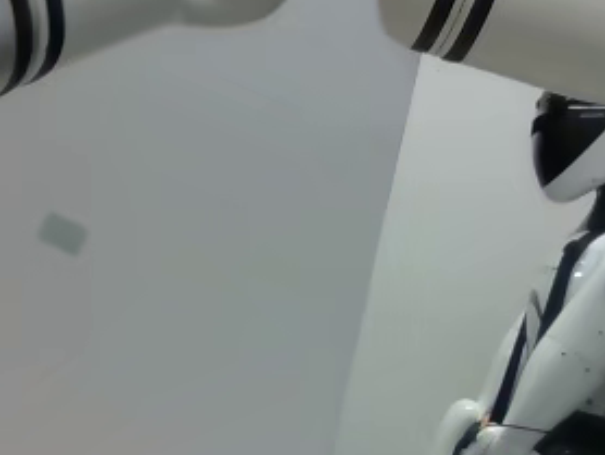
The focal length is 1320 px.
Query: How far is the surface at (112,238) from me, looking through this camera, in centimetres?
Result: 90.0 cm
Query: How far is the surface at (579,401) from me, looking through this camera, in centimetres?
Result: 227.4 cm
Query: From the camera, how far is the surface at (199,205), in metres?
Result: 0.897 m
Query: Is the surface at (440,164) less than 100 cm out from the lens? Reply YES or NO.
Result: NO
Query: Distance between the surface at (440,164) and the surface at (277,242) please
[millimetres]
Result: 1788 mm
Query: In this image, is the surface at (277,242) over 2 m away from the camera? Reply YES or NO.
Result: NO
